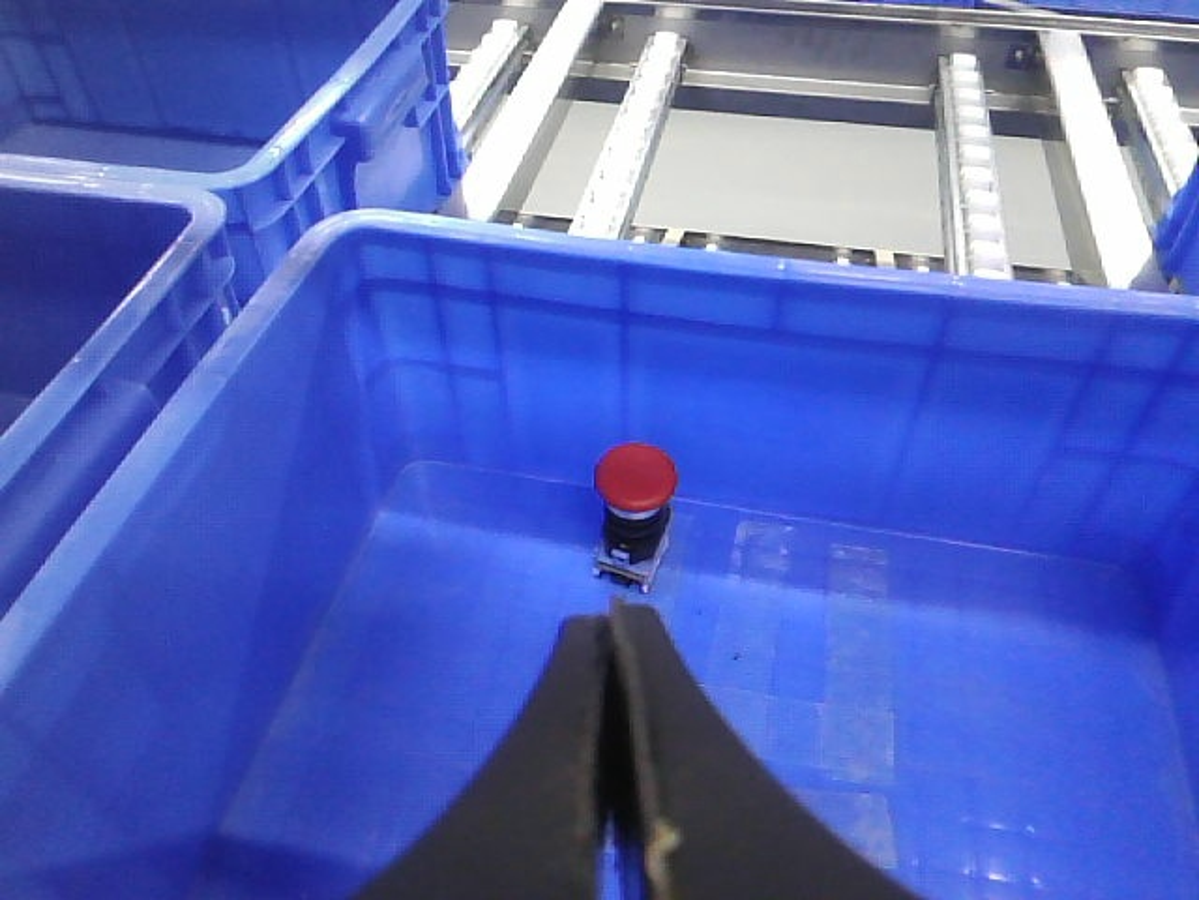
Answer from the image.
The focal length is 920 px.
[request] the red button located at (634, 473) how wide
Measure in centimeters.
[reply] About 4 centimeters
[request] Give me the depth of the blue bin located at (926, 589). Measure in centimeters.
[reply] About 47 centimeters
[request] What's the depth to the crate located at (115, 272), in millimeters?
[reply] About 479 millimeters
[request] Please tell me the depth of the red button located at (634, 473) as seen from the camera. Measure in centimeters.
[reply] About 43 centimeters
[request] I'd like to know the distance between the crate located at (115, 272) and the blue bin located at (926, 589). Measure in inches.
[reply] About 18 inches
